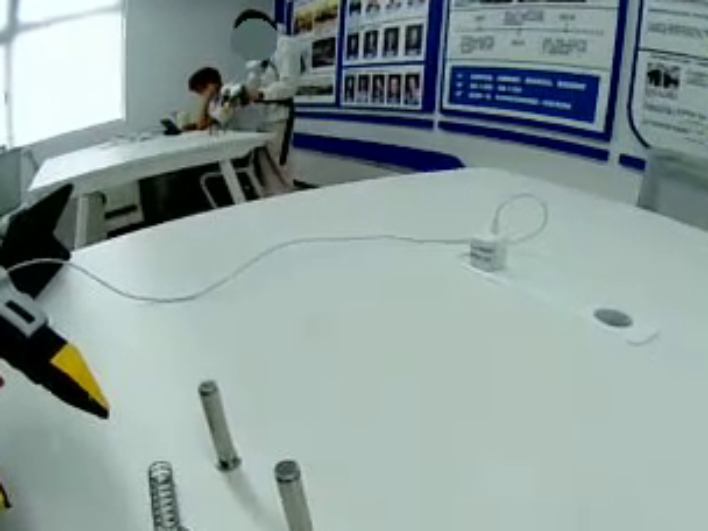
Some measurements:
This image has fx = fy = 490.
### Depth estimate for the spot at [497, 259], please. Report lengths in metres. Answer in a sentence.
From the viewpoint of this photo, the spot at [497, 259] is 0.548 metres away.

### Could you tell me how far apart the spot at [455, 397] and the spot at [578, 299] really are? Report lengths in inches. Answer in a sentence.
The direct distance between the spot at [455, 397] and the spot at [578, 299] works out to 9.3 inches.

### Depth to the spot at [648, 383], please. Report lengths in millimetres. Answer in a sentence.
In camera coordinates, the spot at [648, 383] has a depth of 336 millimetres.

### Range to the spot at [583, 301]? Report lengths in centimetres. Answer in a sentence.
In camera coordinates, the spot at [583, 301] has a depth of 48.3 centimetres.

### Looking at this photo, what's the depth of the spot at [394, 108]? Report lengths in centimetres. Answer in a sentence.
The distance between the lens and the spot at [394, 108] is 341.9 centimetres.

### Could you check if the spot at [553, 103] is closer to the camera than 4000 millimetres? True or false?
true

